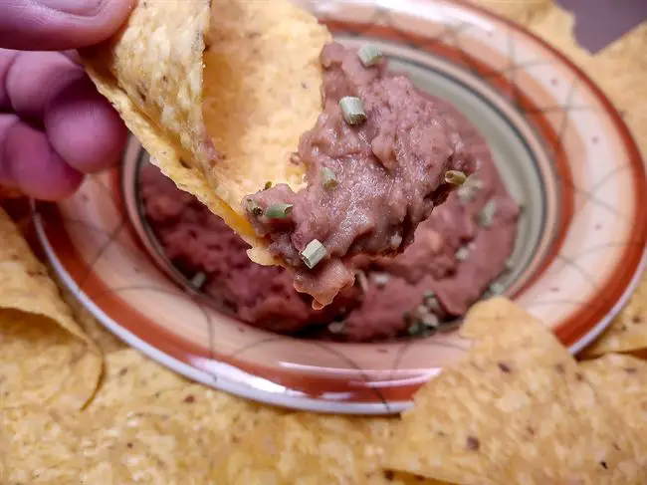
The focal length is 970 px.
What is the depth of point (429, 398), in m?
0.188
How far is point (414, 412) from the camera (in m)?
0.187
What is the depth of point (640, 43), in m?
0.261
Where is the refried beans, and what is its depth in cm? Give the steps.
Pixel: (379, 282)
Opposite edges: (173, 264), (511, 249)
Apparent size = √((511 − 173)² + (264 − 249)²) = 338 px
Physical size ≈ 7.5 cm
Depth = focal length × physical size ÷ apparent size = 970 × 7.5 ÷ 338 = 21.5 cm
